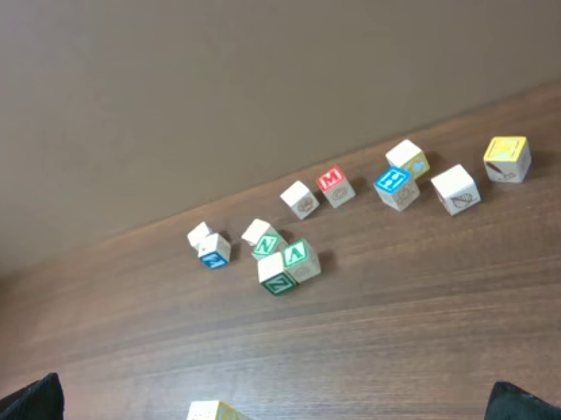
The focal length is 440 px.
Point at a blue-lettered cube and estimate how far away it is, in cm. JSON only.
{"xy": [396, 188], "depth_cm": 44.7}
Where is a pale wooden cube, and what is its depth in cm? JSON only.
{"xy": [457, 191], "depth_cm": 40.7}
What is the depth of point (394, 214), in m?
0.467
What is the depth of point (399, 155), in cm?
47.1
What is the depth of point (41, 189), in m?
0.733
